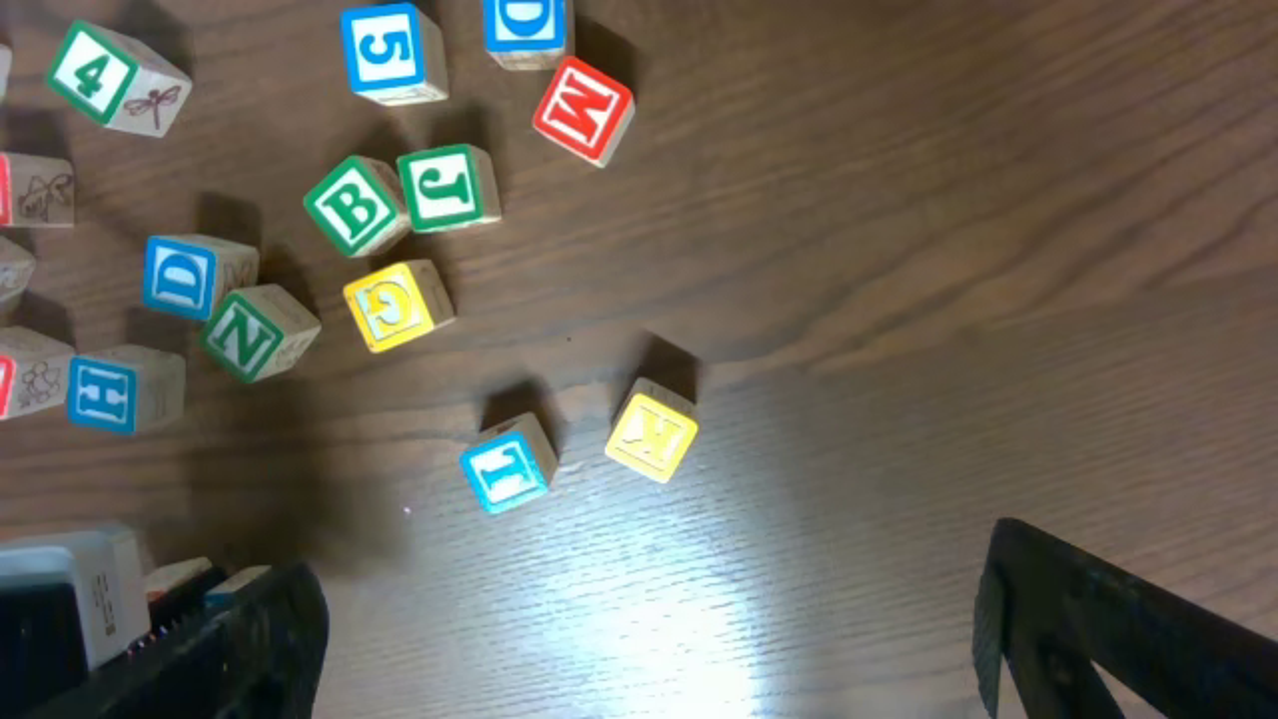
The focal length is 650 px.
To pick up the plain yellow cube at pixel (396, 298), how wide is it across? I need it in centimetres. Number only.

3.9

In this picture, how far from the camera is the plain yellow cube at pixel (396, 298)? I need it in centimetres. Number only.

26.5

